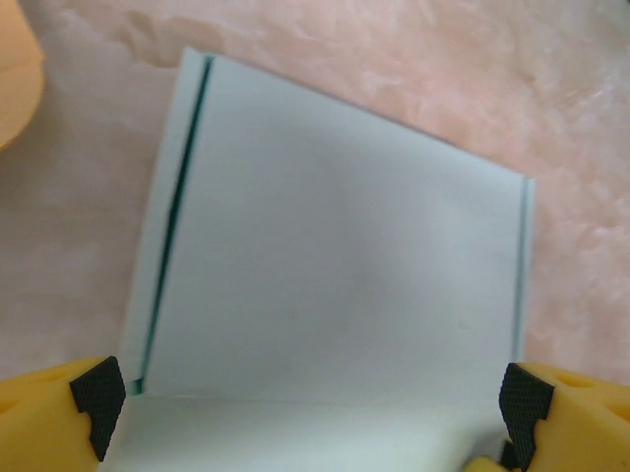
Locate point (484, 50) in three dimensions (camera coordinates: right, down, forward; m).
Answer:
(0.109, -0.117, 0.237)

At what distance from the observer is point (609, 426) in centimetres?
6.2

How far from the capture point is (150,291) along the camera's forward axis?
144mm

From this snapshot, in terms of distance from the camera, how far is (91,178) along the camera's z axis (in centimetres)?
14.3

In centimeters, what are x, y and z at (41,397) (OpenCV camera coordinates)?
(-4.8, 2.9, 6.9)

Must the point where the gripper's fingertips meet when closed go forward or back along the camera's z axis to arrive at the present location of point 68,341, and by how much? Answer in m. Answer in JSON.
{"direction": "forward", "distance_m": 0.041}

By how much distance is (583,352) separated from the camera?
0.801ft

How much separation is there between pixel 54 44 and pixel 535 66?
0.900 ft

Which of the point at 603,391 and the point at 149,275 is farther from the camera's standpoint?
the point at 149,275

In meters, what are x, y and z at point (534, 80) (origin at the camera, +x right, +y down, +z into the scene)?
(0.149, -0.105, 0.253)

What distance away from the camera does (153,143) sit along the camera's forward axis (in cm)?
15.3

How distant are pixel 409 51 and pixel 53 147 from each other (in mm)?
179

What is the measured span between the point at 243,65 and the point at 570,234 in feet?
0.75

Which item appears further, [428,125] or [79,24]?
[428,125]

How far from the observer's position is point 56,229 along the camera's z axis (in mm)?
137

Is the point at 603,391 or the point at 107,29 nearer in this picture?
the point at 603,391

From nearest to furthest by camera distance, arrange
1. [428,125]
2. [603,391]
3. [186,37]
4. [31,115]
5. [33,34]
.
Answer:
[603,391]
[31,115]
[33,34]
[186,37]
[428,125]

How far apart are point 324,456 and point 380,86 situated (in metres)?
0.17

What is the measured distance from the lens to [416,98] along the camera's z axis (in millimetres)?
210

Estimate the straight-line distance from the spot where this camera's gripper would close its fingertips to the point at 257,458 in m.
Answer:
0.07

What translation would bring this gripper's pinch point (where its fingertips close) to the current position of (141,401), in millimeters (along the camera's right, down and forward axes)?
(-59, 22, 40)

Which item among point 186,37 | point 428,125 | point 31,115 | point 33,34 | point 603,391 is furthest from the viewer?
point 428,125

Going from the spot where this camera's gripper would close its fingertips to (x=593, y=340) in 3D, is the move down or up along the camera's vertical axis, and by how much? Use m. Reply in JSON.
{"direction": "down", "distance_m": 0.032}

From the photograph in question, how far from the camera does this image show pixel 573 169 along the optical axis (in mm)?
260

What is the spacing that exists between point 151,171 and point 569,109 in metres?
0.28

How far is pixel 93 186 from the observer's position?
143 mm

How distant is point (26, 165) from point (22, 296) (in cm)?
4.6
